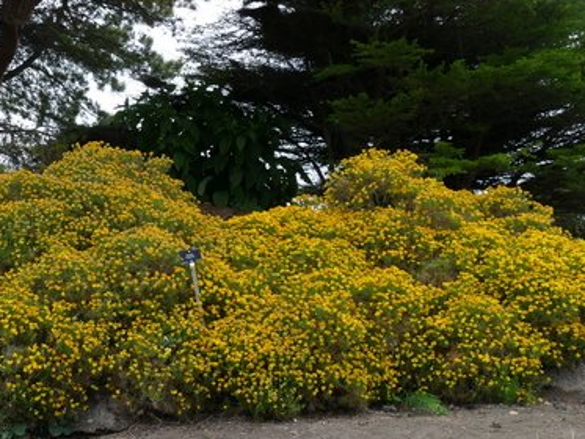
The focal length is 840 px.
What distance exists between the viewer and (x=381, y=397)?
5110 mm

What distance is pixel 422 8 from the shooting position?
867 centimetres

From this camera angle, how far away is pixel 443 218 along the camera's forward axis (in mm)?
6479

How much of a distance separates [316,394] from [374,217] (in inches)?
80.8

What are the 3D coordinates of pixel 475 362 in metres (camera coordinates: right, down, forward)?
(1.10, 0.87, 5.13)

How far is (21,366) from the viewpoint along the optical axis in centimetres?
431

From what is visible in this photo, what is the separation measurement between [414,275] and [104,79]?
7.44m

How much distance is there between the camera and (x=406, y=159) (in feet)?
23.0

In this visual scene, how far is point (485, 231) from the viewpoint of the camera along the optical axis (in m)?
6.24

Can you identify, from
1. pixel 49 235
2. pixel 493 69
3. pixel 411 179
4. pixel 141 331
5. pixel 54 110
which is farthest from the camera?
pixel 54 110

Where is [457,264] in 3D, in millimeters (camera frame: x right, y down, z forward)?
(1138, 314, 5933)

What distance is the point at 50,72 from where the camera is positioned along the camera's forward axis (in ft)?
40.1

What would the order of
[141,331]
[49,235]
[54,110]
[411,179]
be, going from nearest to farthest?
[141,331] < [49,235] < [411,179] < [54,110]

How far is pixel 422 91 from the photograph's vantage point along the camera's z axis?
27.1 feet

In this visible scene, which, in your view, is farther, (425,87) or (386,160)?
(425,87)

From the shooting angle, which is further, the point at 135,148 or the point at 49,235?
the point at 135,148

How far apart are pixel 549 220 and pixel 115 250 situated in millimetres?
3794

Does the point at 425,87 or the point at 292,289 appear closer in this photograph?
the point at 292,289

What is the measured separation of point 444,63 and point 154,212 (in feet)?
13.5

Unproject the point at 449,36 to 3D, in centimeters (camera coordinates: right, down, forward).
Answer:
(166, -194, 921)

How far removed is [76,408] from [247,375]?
0.95 m

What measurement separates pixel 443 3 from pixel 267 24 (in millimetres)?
2758

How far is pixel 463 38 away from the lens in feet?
30.3
